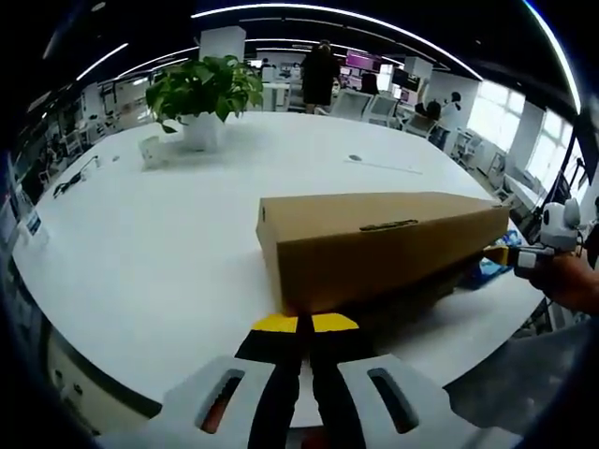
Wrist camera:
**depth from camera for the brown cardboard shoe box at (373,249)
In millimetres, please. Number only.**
98

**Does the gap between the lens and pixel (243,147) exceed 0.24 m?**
Yep

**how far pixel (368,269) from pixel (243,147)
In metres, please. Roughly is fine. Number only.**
0.57

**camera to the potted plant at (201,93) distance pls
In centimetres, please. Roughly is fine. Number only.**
37

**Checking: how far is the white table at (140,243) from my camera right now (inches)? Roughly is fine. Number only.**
10

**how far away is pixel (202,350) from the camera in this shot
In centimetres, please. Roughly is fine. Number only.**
17

